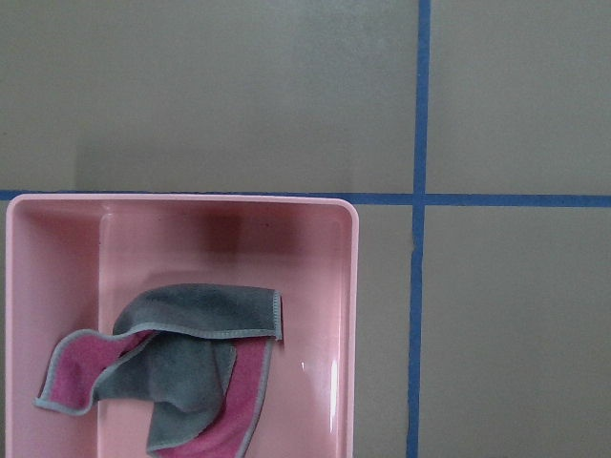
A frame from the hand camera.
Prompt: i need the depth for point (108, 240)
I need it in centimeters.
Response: about 41 cm

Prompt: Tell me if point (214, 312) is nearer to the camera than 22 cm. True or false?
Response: false

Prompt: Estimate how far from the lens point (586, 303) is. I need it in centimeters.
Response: about 38 cm

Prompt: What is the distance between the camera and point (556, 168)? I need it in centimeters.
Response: about 38 cm

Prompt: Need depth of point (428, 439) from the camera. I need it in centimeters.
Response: about 39 cm

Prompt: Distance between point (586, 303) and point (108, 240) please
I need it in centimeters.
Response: about 43 cm

